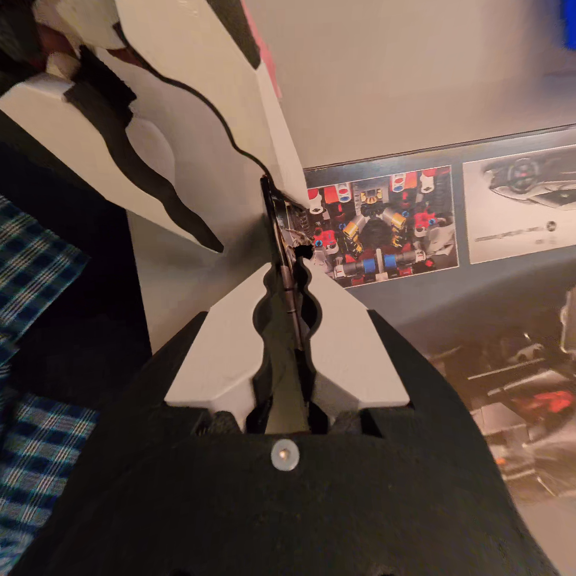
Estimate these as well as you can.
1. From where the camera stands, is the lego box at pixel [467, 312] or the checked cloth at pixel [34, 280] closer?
lego box
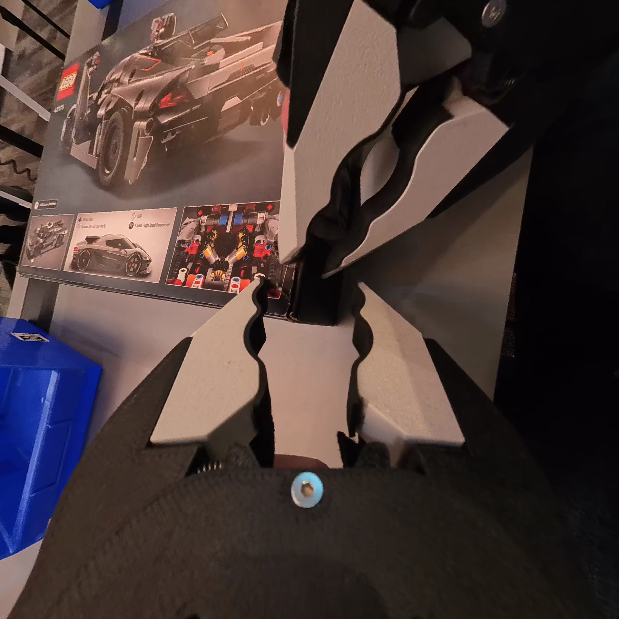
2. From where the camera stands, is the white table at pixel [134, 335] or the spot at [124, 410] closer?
spot at [124, 410]
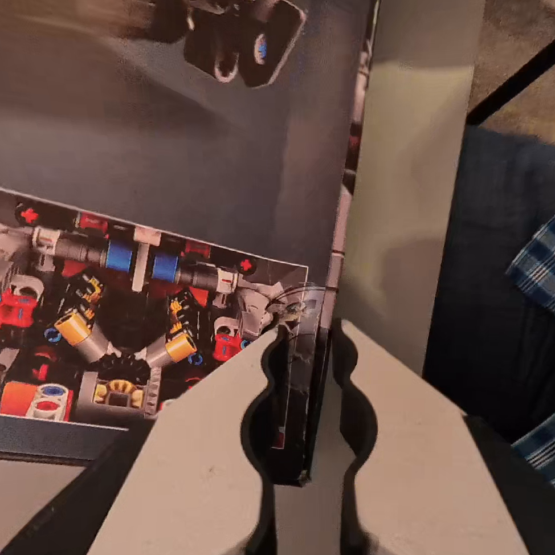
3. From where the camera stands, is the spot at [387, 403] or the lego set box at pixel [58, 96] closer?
spot at [387, 403]
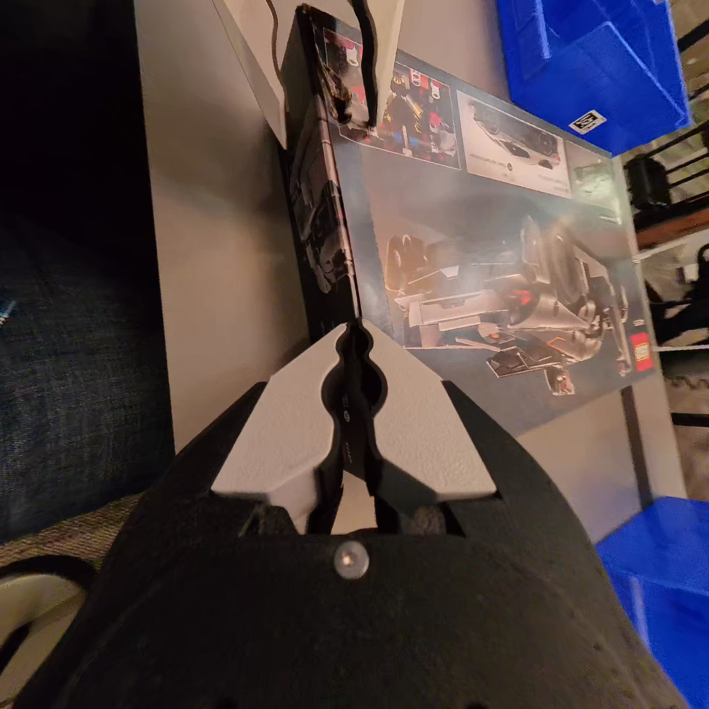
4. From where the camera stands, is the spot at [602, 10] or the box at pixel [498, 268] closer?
box at pixel [498, 268]
